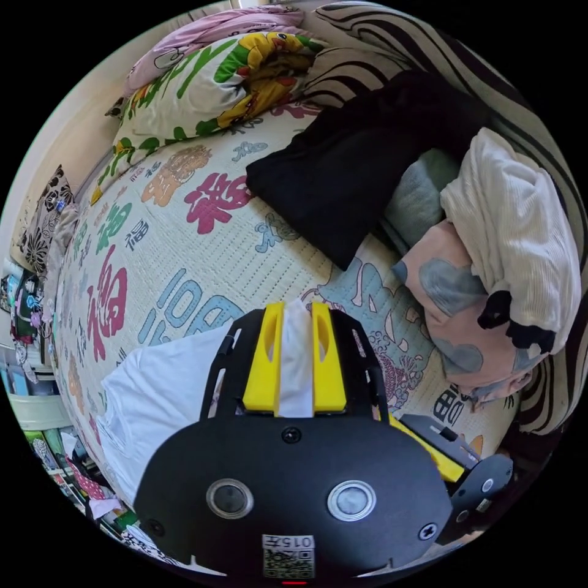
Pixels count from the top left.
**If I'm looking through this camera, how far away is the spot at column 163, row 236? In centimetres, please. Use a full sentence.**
The depth of the spot at column 163, row 236 is 21.4 cm.

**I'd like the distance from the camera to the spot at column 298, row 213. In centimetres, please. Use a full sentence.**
Looking through the camera, the spot at column 298, row 213 is about 16.5 cm away.

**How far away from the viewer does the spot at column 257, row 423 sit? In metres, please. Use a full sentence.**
The camera is separated from the spot at column 257, row 423 by 0.048 m.

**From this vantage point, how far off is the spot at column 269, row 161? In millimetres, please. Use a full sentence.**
The distance from the camera to the spot at column 269, row 161 is 188 mm.

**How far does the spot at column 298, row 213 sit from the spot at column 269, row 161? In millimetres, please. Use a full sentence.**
The spot at column 298, row 213 lies at a distance from the spot at column 269, row 161 of about 110 mm.

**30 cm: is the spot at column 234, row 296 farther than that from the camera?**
Nope

